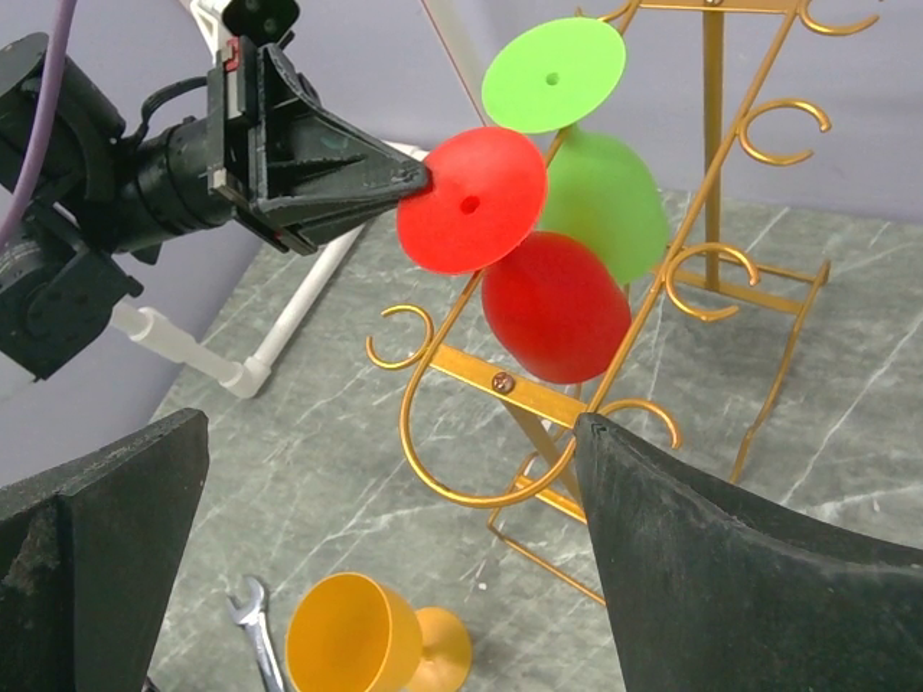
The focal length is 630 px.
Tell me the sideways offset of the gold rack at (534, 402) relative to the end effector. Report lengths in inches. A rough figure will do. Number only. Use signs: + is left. -2
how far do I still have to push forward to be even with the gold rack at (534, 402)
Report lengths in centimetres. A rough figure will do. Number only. 7
